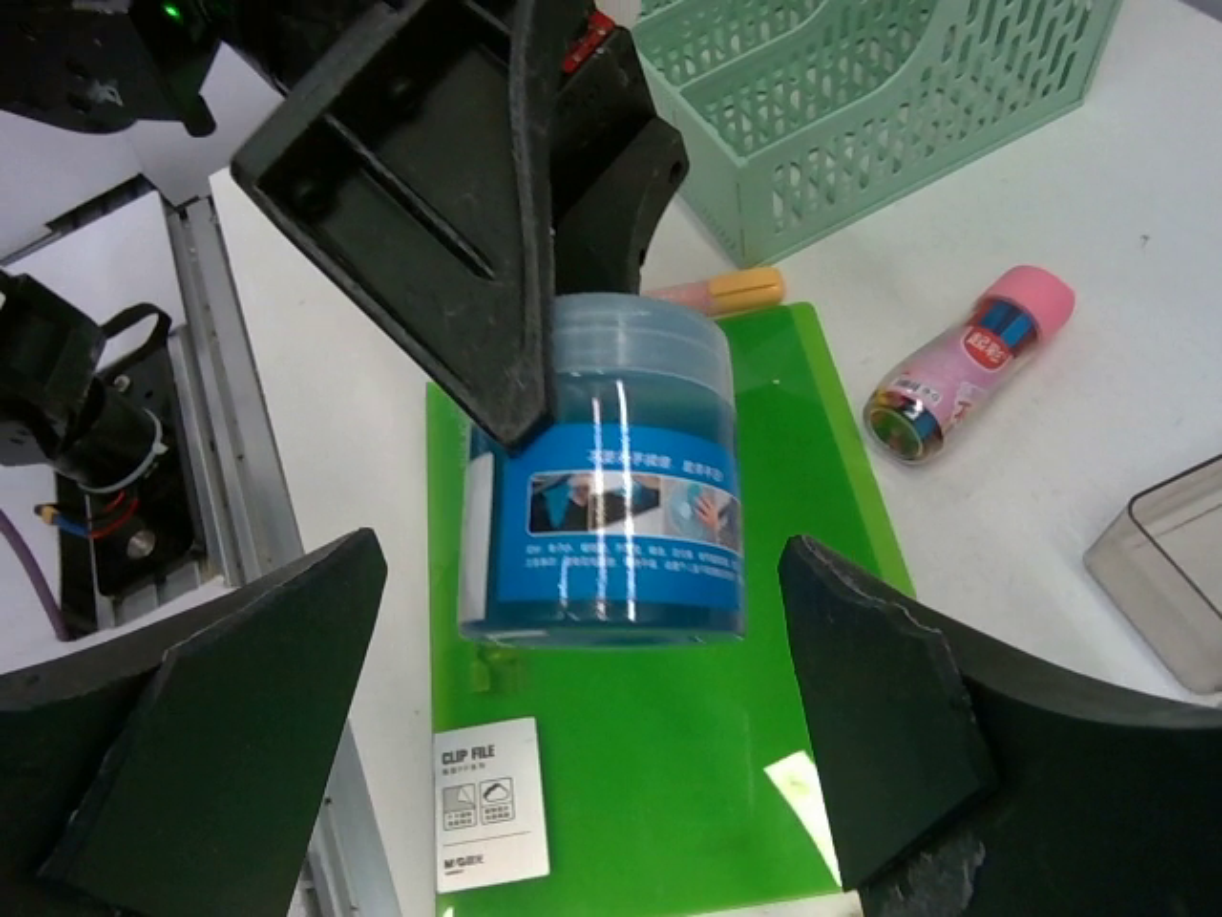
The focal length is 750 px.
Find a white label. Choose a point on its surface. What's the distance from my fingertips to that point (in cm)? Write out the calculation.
Where the fingertips would meet: pixel (579, 553), depth ≈ 14.9 cm
White label: pixel (487, 831), depth ≈ 34.4 cm
Ahead = object depth - fingertip depth = 34.4 - 14.9 = 19.5 cm
Right of the fingertips ≈ -5.1 cm
Down from the fingertips ≈ 15.1 cm
Total distance = √(ahead² + right² + down²) = √(19.5² + (-5.1)² + 15.1²) = 25.2 cm
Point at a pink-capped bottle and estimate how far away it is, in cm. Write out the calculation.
Location: (965, 365)
Edges: (881, 445), (1051, 275)
Size in the image = √((1051 - 881)² + (445 - 275)²) = 240 px
Actual size ≈ 12.6 cm
Depth = focal length · actual size / size in the image = 750 · 12.6 / 240 = 39.4 cm
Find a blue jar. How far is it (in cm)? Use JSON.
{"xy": [621, 505], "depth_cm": 14.5}
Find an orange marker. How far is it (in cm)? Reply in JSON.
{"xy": [716, 291], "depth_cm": 46.3}
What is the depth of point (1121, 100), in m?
0.49
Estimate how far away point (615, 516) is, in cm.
14.4
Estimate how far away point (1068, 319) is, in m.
0.40
